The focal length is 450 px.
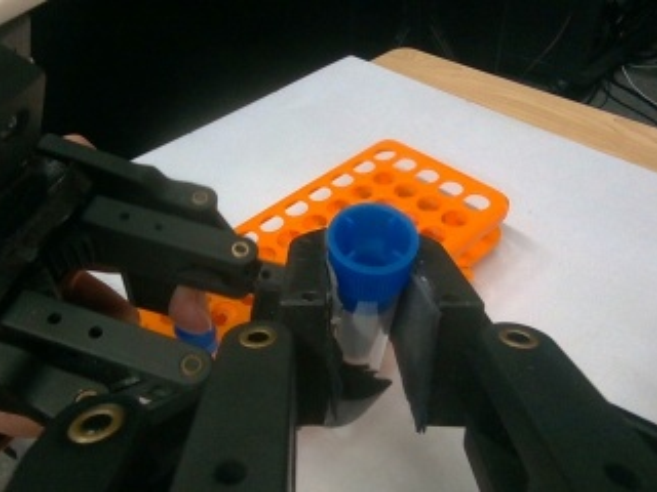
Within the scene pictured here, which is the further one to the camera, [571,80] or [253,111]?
[571,80]

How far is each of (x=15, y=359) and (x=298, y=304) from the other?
0.07 m

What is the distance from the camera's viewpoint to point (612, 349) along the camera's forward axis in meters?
0.27

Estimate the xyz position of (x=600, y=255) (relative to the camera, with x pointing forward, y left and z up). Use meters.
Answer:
(0.323, -0.195, -0.007)

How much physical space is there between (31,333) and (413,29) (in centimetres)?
163.9

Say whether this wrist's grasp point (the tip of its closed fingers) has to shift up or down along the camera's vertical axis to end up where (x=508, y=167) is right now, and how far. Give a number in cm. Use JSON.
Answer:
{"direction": "up", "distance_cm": 7.8}

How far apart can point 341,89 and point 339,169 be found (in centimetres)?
23.7

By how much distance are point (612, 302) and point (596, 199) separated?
0.340ft

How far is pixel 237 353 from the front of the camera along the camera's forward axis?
0.217 feet

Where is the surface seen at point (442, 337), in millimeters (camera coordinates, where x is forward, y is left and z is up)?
(75, -19, -15)

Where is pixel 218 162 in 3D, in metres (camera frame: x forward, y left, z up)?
(0.471, 0.117, 0.088)

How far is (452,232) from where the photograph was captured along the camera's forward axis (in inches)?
11.45

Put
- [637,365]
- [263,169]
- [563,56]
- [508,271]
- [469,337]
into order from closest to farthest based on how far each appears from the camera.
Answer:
[469,337] → [637,365] → [508,271] → [263,169] → [563,56]

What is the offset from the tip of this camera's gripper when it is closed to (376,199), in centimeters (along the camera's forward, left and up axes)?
(21.3, -2.9, 4.0)

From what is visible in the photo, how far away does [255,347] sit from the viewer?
0.07 metres

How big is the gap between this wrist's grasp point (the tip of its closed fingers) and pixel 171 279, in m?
0.06

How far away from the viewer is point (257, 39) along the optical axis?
109.8 centimetres

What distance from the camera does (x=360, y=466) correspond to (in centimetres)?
24.5

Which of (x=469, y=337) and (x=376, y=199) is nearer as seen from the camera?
(x=469, y=337)

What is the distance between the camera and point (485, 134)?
17.49 inches

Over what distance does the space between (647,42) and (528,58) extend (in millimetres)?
632

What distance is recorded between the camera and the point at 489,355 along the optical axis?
2.64 inches

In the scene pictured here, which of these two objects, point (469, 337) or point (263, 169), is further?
point (263, 169)

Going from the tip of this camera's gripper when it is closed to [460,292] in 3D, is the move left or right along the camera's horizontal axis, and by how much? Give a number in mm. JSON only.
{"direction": "right", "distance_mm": 17}

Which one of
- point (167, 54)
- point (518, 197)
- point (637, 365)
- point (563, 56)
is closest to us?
point (637, 365)

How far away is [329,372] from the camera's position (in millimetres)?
79

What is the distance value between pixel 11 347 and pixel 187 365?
40mm
